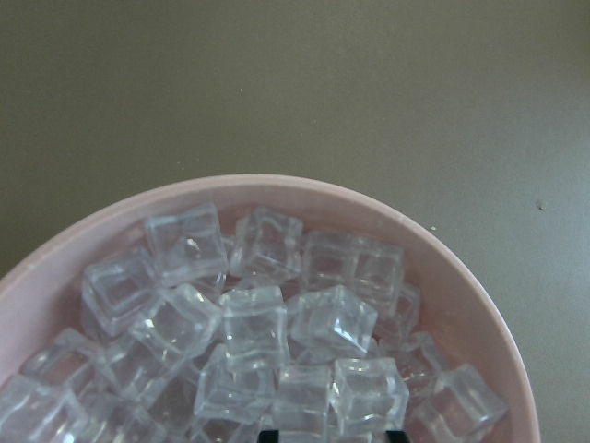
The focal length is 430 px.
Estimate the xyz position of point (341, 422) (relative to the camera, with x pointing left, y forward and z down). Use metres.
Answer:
(-0.017, 0.158, 0.075)

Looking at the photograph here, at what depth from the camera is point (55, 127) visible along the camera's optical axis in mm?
214

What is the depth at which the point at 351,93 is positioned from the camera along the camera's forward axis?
0.254 meters

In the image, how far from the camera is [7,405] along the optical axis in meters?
0.148

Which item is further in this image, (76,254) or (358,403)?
(358,403)

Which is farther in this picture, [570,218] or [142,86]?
[570,218]

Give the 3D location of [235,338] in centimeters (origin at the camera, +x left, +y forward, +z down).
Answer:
(2.3, 16.1, 4.5)

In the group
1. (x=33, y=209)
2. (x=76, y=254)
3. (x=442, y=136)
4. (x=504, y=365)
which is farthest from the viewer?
(x=442, y=136)

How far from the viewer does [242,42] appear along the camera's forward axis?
0.789 feet

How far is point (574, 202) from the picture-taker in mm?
286

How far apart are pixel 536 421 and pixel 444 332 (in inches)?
1.71

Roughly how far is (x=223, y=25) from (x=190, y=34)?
0.77 inches

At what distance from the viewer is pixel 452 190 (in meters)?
0.265

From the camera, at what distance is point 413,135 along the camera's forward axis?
10.30 inches

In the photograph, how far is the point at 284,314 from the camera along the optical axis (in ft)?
0.534

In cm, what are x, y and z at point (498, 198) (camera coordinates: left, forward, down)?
(-12.9, 27.2, -1.4)

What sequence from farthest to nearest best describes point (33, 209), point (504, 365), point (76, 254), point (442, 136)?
1. point (442, 136)
2. point (33, 209)
3. point (504, 365)
4. point (76, 254)

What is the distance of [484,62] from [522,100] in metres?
0.036

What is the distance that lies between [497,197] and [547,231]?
43mm

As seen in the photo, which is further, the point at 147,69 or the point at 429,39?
the point at 429,39

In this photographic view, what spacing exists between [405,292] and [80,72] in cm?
19.2

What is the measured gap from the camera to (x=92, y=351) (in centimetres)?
16.8

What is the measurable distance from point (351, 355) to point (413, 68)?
0.185m
